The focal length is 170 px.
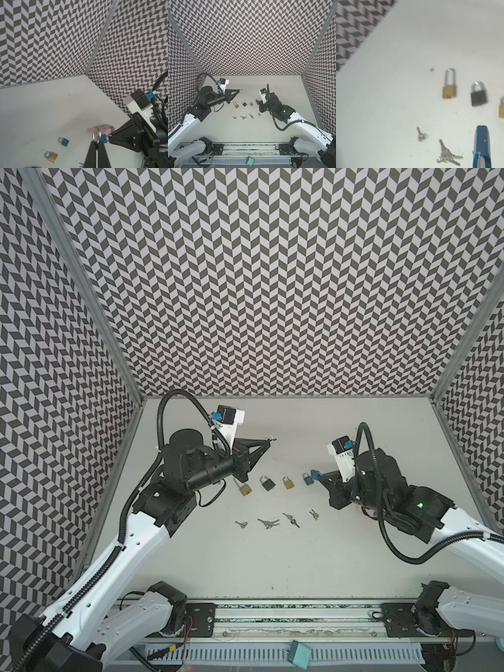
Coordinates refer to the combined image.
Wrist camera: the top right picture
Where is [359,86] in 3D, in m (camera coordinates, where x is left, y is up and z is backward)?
(0.160, -0.011, -0.564)

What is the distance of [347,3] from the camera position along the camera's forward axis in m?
0.665

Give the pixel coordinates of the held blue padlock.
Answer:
(482, 141)

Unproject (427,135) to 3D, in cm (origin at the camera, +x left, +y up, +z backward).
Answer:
(-1.9, -10.6, -36.6)

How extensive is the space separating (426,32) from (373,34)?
0.736ft

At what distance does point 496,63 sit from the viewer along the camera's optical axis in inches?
13.60

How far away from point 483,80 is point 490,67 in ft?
0.108

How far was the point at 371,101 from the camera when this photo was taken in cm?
51.0

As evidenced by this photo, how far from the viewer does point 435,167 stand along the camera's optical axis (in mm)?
325

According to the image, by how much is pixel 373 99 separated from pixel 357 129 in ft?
0.255

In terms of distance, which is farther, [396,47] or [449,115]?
[396,47]

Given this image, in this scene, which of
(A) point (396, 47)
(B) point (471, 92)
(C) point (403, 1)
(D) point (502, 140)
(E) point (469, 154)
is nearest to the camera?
(D) point (502, 140)

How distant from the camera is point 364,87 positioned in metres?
0.552

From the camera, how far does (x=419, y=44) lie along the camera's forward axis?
515 mm

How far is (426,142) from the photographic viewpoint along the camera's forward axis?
0.360 m

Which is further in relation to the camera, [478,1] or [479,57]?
[478,1]

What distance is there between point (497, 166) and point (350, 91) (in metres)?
0.464

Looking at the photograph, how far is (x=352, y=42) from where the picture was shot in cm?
71.5
